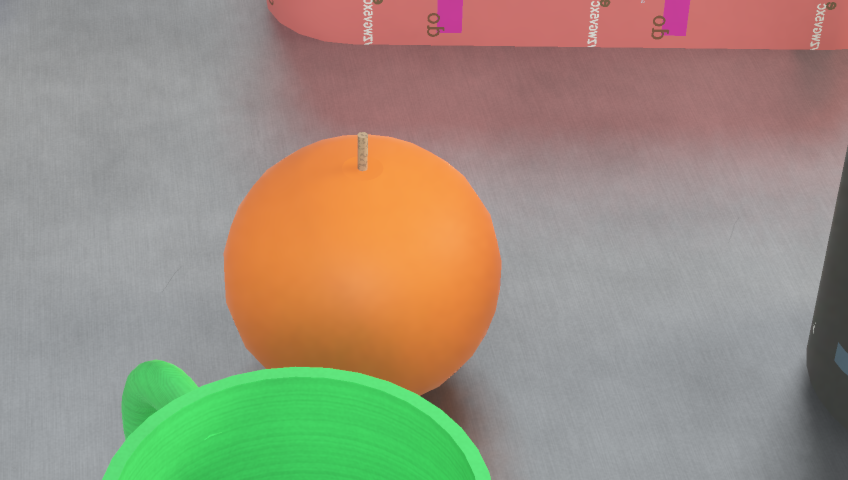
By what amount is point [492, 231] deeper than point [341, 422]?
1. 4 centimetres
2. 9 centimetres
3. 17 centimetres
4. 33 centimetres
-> 2.
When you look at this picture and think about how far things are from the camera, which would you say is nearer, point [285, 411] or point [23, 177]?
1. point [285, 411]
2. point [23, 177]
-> 1.
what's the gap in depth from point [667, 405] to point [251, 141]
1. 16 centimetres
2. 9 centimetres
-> 2.
